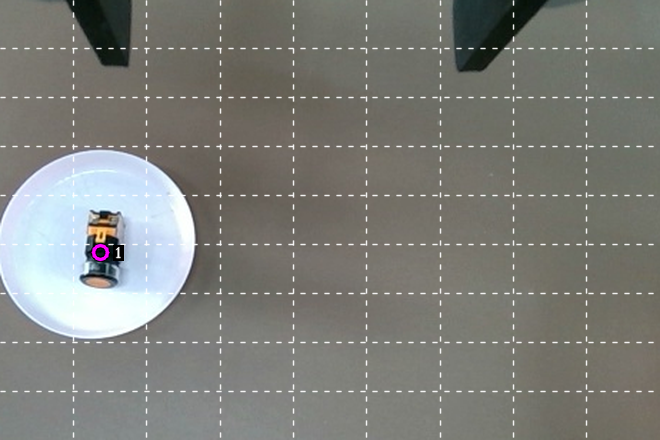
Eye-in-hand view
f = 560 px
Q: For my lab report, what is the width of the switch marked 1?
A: 3 cm.
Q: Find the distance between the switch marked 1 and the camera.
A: 50 cm.
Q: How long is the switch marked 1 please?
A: 7 cm.
